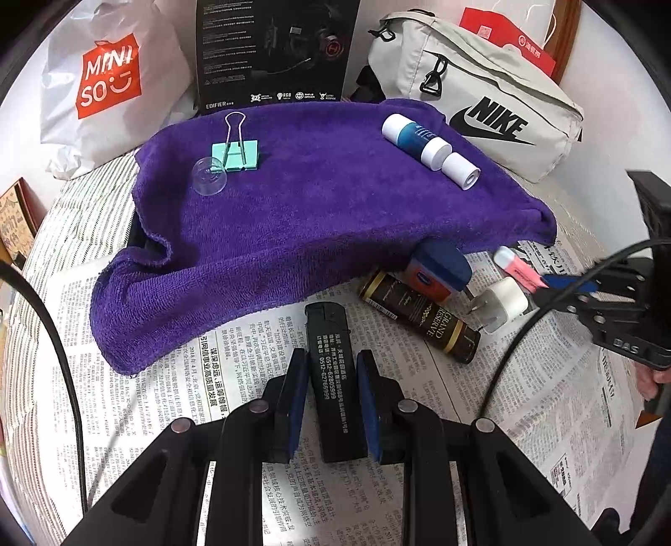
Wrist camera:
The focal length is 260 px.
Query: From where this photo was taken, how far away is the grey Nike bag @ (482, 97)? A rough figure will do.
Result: about 23 cm
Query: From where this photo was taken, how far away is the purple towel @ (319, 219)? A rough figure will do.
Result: about 17 cm
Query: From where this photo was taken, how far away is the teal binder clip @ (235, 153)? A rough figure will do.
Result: about 19 cm
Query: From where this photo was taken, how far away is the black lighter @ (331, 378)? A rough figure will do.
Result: about 11 cm
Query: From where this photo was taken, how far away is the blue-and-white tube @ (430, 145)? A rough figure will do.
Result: about 21 cm
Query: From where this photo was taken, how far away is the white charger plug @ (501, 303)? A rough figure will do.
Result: about 13 cm
